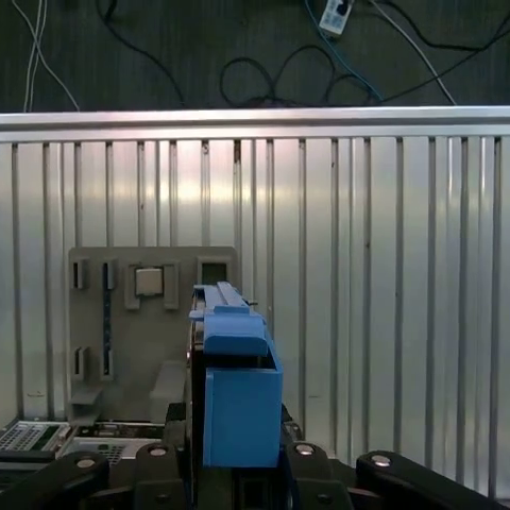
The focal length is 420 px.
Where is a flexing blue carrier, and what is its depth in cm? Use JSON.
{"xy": [242, 419], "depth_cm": 11.2}
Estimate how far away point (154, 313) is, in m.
0.521
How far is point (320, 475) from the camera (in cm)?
10.0
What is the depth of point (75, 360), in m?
0.506
